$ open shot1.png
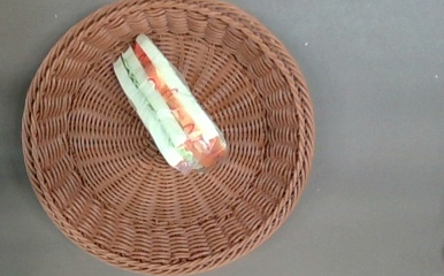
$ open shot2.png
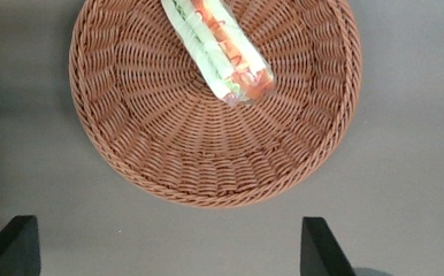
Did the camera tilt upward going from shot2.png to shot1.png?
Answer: yes
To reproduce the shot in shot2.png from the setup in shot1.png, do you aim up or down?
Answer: down
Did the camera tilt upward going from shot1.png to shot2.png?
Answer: no
